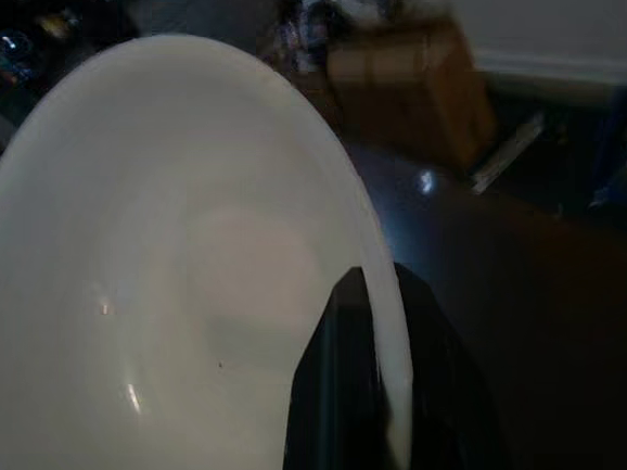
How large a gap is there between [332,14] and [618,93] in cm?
71.0

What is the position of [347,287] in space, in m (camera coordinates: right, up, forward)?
(0.006, -0.010, 0.081)

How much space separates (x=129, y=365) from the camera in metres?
0.147

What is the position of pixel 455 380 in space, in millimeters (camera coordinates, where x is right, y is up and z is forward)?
(21, -22, 66)

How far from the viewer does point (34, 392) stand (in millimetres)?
141

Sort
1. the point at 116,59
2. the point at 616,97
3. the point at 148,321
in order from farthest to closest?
the point at 616,97
the point at 148,321
the point at 116,59

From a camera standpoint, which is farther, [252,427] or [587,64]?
[587,64]

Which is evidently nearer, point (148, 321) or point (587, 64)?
point (148, 321)

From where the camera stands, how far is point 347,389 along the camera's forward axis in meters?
0.065

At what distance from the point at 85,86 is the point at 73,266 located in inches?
2.48

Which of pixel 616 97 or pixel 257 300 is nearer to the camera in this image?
pixel 257 300

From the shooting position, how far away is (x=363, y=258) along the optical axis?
74 mm

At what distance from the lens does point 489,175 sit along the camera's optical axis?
98.9 centimetres

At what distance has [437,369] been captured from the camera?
2.63 inches

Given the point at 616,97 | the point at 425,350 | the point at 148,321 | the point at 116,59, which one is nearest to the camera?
the point at 425,350

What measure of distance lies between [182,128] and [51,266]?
67 millimetres

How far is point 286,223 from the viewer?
123 millimetres

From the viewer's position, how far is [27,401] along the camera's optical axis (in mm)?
139

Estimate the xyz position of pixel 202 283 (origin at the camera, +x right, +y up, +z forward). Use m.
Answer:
(-0.035, -0.015, 0.140)

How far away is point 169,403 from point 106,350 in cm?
2.9

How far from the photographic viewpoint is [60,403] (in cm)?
14.3

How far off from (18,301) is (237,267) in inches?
2.81

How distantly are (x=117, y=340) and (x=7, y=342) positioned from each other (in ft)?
0.102
